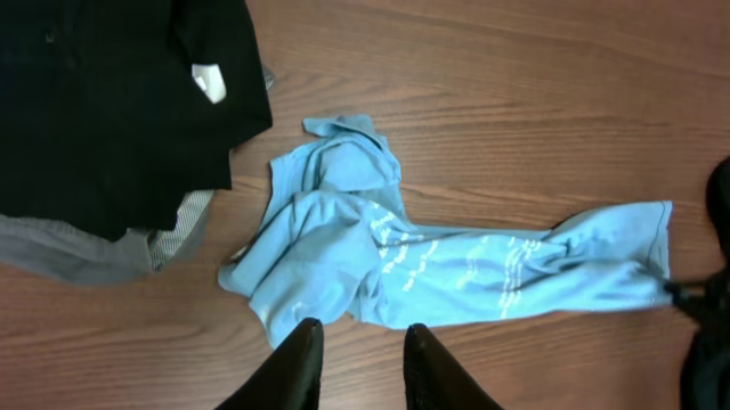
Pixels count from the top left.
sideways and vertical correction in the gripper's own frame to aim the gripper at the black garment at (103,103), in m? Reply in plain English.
To line the gripper up with the black garment at (103,103) in its own frame, it should move 0.185 m to the left and 0.024 m up.
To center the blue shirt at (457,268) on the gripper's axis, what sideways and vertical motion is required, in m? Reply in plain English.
The alignment correction needed for the blue shirt at (457,268) in the tool frame is 0.111 m to the right and 0.193 m down.
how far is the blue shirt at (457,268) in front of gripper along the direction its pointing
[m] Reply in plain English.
The along-axis distance from the fingertips to the blue shirt at (457,268) works out to 0.300 m.
